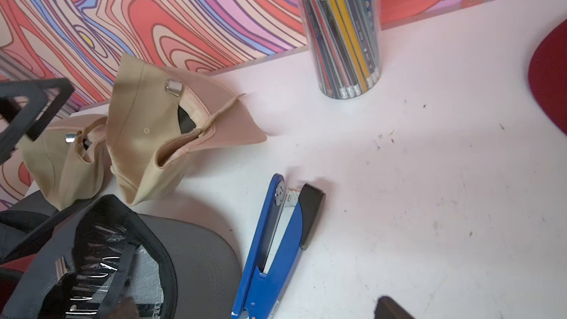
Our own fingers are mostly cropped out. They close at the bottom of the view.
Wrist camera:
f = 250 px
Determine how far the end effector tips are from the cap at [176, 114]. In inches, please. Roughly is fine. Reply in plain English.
13 in away.
